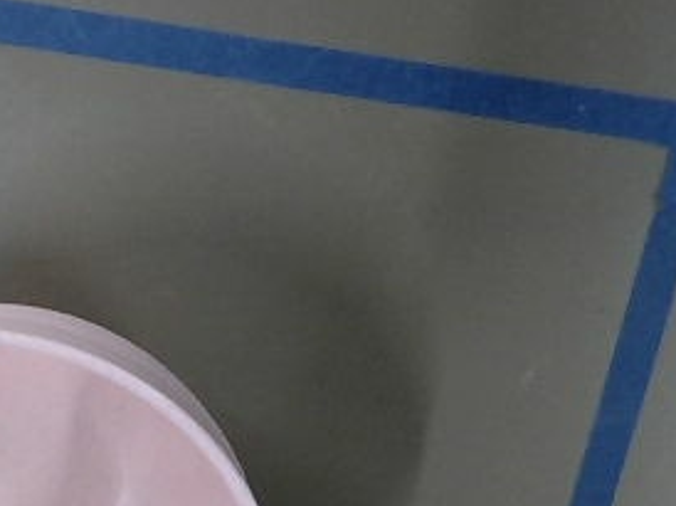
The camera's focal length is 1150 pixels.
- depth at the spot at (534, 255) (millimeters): 267
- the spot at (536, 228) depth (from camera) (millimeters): 265
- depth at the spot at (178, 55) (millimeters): 245
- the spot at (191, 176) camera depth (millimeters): 254
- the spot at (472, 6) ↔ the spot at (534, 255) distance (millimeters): 58
